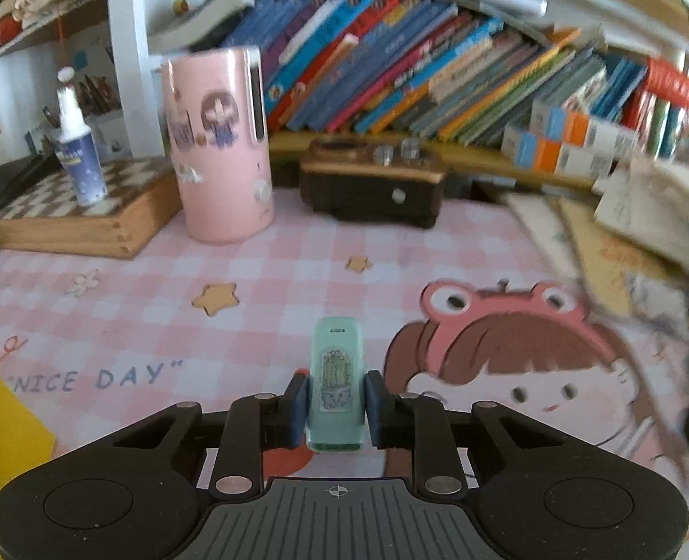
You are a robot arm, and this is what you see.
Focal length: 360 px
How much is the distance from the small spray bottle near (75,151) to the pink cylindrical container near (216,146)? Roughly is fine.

About 15 centimetres apart.

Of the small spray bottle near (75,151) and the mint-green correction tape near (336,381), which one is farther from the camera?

My answer is the small spray bottle.

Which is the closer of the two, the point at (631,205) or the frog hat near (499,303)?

That's the frog hat near (499,303).

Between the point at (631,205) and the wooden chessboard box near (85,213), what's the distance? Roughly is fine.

~58 centimetres

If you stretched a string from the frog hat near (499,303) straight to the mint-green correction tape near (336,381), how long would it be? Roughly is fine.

About 17 centimetres, straight-line.

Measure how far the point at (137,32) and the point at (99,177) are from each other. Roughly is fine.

I get 18 centimetres.

